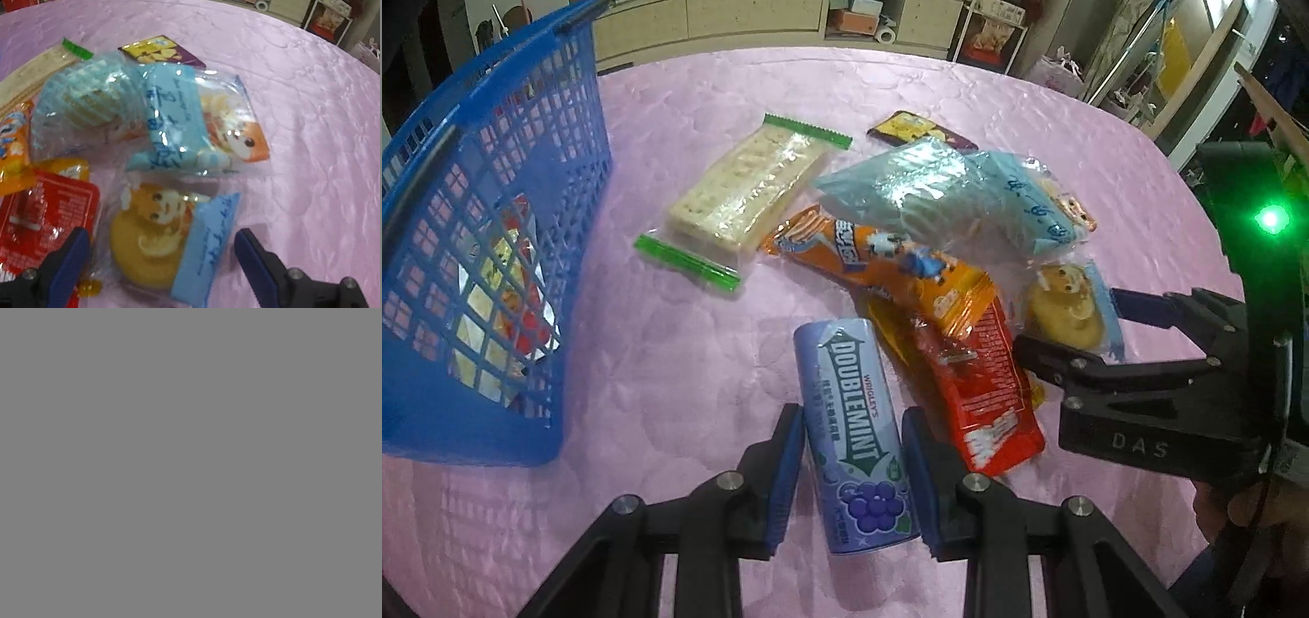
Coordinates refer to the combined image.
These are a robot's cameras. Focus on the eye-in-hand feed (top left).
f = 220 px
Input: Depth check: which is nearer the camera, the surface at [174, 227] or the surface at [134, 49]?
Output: the surface at [174, 227]
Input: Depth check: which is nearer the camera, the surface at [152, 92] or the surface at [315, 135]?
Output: the surface at [152, 92]
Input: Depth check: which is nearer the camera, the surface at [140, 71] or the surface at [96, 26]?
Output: the surface at [140, 71]
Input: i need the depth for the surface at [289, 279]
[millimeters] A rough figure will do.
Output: 67 mm
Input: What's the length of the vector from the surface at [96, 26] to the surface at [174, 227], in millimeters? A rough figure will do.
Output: 252 mm
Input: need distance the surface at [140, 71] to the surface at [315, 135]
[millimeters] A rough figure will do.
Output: 151 mm
